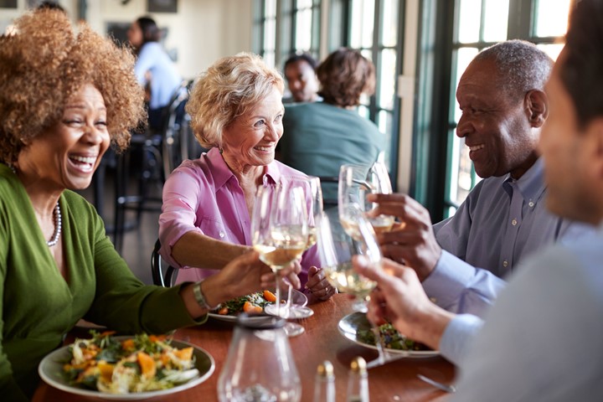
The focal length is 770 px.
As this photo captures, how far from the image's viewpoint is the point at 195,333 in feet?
5.39

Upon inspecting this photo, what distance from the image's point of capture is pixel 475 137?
6.78ft

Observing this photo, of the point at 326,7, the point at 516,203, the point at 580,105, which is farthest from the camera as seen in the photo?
the point at 326,7

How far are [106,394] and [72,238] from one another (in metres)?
0.58

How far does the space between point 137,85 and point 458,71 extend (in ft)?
8.57

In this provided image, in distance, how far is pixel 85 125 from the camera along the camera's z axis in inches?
64.9

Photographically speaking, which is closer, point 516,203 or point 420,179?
point 516,203

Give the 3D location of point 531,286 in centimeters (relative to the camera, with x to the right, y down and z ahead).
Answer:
(25, 9, 84)

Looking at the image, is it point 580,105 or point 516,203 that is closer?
point 580,105

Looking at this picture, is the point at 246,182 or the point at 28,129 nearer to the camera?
the point at 28,129

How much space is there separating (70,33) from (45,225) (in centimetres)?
42

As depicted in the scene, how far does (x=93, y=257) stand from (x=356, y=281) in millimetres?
736

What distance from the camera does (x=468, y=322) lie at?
1.24 m

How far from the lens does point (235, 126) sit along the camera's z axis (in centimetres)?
240

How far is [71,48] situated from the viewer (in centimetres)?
164

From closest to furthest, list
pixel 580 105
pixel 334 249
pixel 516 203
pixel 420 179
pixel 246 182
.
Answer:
1. pixel 580 105
2. pixel 334 249
3. pixel 516 203
4. pixel 246 182
5. pixel 420 179

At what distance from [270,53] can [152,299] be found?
7.97m

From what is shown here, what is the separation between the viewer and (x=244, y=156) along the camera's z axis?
2.37 m

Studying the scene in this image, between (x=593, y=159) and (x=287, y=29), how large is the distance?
7756 mm

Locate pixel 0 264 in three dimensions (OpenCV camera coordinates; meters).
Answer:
(-0.59, 0.12, 1.51)

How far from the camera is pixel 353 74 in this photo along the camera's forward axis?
14.2ft

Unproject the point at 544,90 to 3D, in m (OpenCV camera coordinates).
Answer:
(0.63, -0.29, 1.99)

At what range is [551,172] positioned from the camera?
895 millimetres
